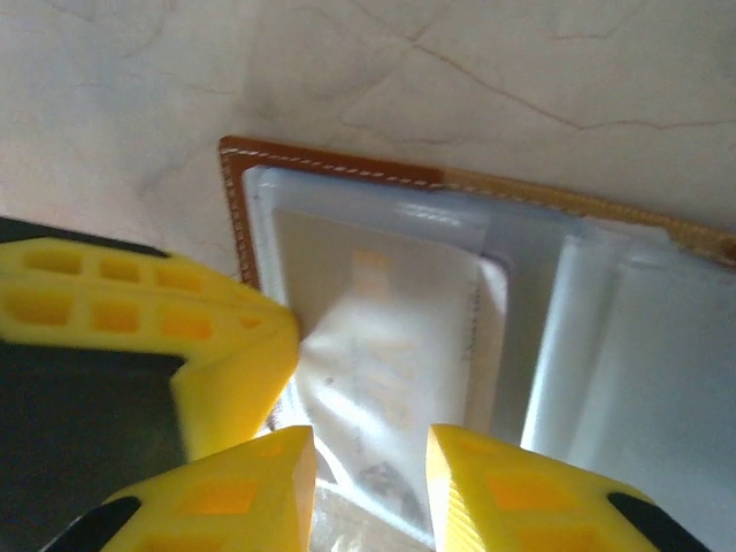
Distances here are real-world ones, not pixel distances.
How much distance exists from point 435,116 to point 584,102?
24 millimetres

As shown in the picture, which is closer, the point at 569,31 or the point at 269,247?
the point at 569,31

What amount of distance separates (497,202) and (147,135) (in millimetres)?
104

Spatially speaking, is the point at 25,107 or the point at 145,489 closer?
the point at 145,489

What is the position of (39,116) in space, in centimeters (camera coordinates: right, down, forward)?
(-11.7, -5.8, 16.3)

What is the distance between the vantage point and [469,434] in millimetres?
83

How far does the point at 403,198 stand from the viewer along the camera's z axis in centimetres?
8.5

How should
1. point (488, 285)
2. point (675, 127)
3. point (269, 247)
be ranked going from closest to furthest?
point (675, 127) < point (488, 285) < point (269, 247)

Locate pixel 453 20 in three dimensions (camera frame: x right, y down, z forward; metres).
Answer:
(0.014, -0.040, 0.069)

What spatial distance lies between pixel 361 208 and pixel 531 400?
0.164ft

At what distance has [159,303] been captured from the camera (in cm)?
8.9

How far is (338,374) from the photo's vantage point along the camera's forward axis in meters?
0.114

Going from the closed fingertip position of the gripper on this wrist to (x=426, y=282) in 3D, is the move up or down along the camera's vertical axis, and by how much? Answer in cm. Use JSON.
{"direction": "up", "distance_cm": 3.4}

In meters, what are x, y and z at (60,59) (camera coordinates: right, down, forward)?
(-0.092, -0.067, 0.136)

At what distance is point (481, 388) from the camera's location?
0.300ft

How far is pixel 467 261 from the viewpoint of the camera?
0.081 metres

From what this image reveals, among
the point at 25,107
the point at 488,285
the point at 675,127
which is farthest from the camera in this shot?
the point at 25,107

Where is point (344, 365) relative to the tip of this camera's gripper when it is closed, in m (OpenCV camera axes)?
(-0.006, -0.014, 0.018)

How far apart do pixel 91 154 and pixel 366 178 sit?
0.377ft

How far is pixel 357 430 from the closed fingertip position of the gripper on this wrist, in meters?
0.028

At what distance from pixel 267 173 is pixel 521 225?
0.192 ft

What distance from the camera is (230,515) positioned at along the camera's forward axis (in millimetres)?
59

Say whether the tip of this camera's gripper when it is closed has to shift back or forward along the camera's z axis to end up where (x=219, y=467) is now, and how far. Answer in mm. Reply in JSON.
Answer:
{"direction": "back", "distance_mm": 21}

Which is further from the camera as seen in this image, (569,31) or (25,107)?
(25,107)

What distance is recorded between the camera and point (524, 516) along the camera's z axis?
58mm

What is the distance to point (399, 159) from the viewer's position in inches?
3.42

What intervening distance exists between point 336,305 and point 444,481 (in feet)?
0.147
